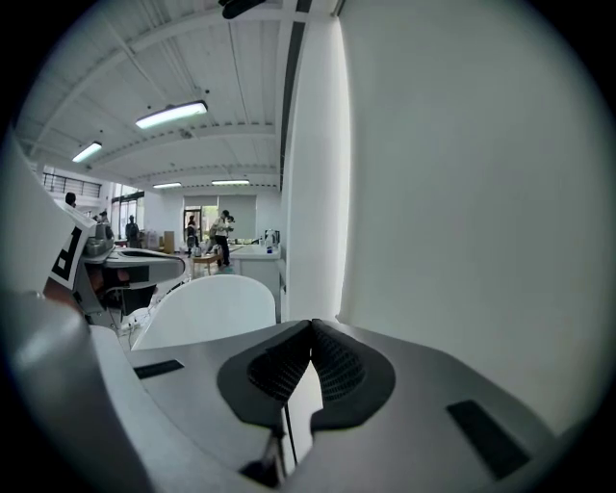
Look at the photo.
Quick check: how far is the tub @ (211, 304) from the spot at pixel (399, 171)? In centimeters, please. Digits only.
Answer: 117.4
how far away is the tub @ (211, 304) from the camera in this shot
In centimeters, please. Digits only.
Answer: 84.2
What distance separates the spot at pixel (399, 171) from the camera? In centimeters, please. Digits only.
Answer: 22.9
